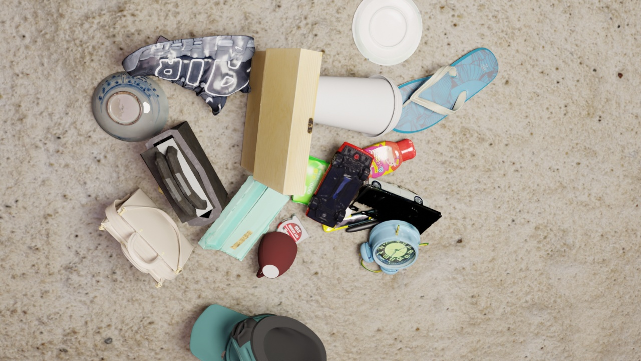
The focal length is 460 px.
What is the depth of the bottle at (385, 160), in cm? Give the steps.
Endpoints: (370, 167), (415, 152)
Real span ≈ 10.7 cm
Span in the image = sqrt((415 - 370)^2 + (167 - 152)^2) = 47 px
Distance from the camera = focal length * real span / span in the image = 460 * 10.7 / 47 = 104.7 cm
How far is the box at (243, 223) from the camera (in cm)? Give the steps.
Endpoints: (259, 182), (207, 249)
Real span ≈ 18.5 cm
Span in the image = sqrt((259 - 207)^2 + (249 - 182)^2) = 85 px
Distance from the camera = focal length * real span / span in the image = 460 * 18.5 / 85 = 100.1 cm
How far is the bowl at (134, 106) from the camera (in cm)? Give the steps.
Endpoints: (91, 106), (168, 106)
Real span ≈ 15.5 cm
Span in the image = 168 - 91 = 77 px
Distance from the camera = focal length * real span / span in the image = 460 * 15.5 / 77 = 92.6 cm
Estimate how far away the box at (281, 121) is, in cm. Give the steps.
Endpoints: (290, 48), (271, 188)
Real span ≈ 26.9 cm
Span in the image = sqrt((290 - 271)^2 + (188 - 48)^2) = 141 px
Distance from the camera = focal length * real span / span in the image = 460 * 26.9 / 141 = 87.8 cm
